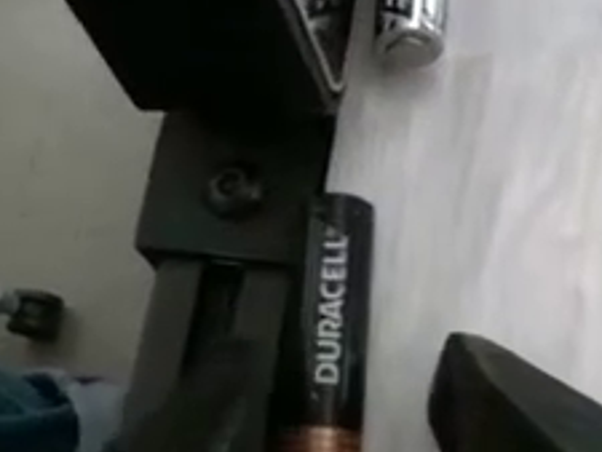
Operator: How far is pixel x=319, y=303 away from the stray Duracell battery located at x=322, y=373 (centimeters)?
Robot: 0.8cm.
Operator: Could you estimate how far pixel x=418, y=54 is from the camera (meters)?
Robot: 0.108m.
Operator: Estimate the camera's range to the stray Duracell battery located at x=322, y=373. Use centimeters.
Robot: 9.3cm.
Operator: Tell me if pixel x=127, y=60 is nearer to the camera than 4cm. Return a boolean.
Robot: False
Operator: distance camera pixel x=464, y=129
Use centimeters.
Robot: 10.7cm.
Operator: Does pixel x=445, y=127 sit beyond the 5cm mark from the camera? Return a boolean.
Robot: True
